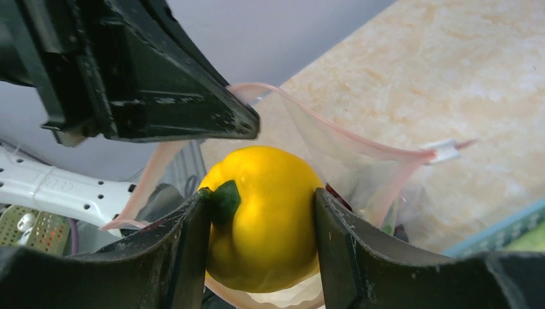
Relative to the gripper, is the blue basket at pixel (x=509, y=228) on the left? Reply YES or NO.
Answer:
NO
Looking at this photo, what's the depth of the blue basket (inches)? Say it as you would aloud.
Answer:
nine inches
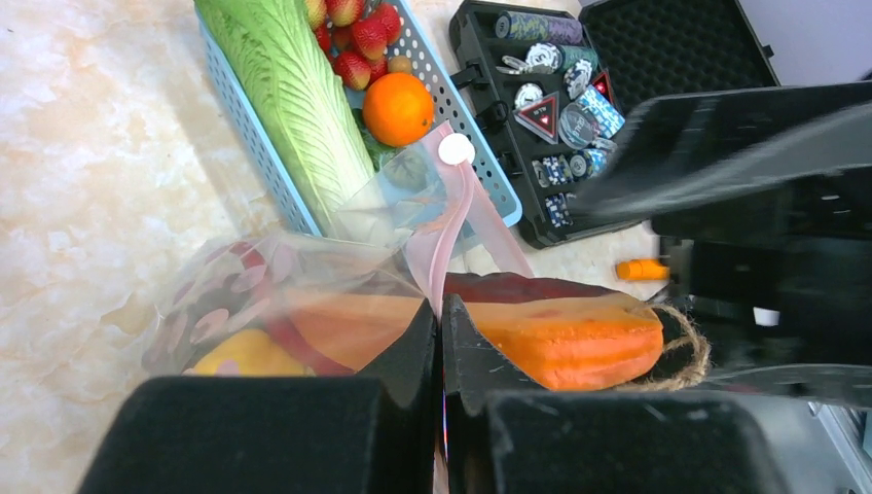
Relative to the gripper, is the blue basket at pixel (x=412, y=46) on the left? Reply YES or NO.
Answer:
YES
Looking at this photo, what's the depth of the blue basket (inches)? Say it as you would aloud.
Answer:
nineteen inches
